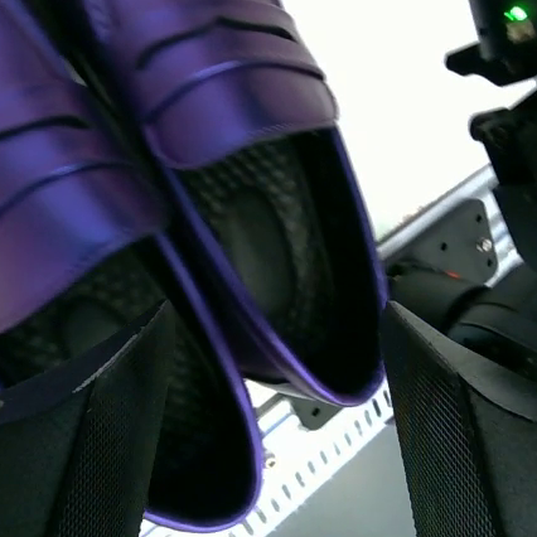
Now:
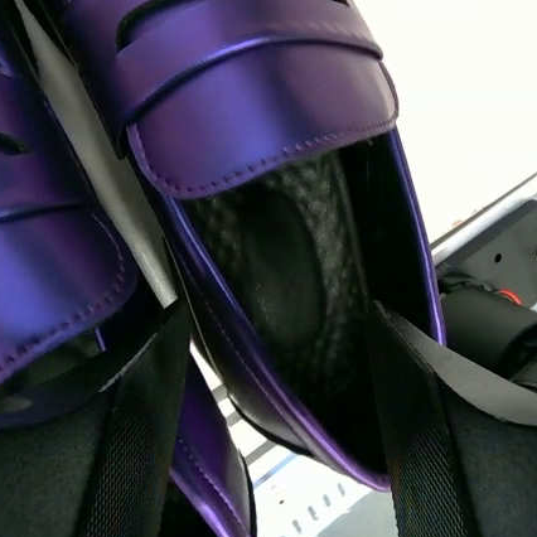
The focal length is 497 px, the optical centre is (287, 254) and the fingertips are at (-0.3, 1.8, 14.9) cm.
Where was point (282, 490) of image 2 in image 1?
[273, 455]
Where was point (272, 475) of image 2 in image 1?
[266, 437]
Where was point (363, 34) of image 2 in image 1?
[307, 61]
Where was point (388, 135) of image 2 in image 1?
[331, 132]
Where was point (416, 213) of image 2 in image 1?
[358, 198]
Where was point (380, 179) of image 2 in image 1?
[331, 175]
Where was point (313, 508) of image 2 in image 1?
[299, 474]
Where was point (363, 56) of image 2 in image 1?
[307, 75]
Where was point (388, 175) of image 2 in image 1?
[335, 168]
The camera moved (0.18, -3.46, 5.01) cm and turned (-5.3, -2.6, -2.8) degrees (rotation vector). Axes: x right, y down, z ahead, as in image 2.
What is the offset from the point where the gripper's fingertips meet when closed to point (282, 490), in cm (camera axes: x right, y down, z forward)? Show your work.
Match in image 1: (273, 455)
Lens distortion: small
With the camera's turn undone = (273, 455) rotated by (5.3, 2.6, 2.8) degrees = (287, 403)
Shift in y = 403 - 490 = -87 px
Pixels from centre = 403 - 254 = 149 px
Depth = (focal length * move down - pixels from centre * move ahead) / shift = (497 * (-3.46) - 149 * 5.01) / (-87) = (-1719.62 - 746.49) / (-87) = -2466.11 / (-87) = 28.3 cm
Right of the camera = (x - centre x) * depth / focal length = (282 - 287) * 28.3 / 497 = -0.3 cm
Down from the camera = (y - centre y) * depth / focal length = (490 - 254) * 28.3 / 497 = 13.4 cm
Offset = (right, down, depth) - fingertips = (-0.3, 13.4, 28.3) - (-0.3, 1.8, 14.9) = (0.0, 11.6, 13.4) cm
If I closed now, would that point be between the fingertips? no
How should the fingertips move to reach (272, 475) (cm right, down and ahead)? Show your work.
Match in image 1: (266, 437)
Lens distortion: small
With the camera's turn undone = (266, 437) rotated by (5.3, 2.6, 2.8) degrees = (281, 386)
Shift in y = 386 - 475 = -89 px
Pixels from centre = 386 - 254 = 132 px
Depth = (focal length * move down - pixels from centre * move ahead) / shift = (497 * (-3.46) - 132 * 5.01) / (-89) = (-1719.62 - 661.32) / (-89) = -2380.94 / (-89) = 26.8 cm
Right of the camera = (x - centre x) * depth / focal length = (272 - 287) * 26.8 / 497 = -0.8 cm
Down from the camera = (y - centre y) * depth / focal length = (475 - 254) * 26.8 / 497 = 11.9 cm
Offset = (right, down, depth) - fingertips = (-0.8, 11.9, 26.8) - (-0.3, 1.8, 14.9) = (-0.5, 10.1, 11.9) cm
If I closed now, would that point be between the fingertips? no
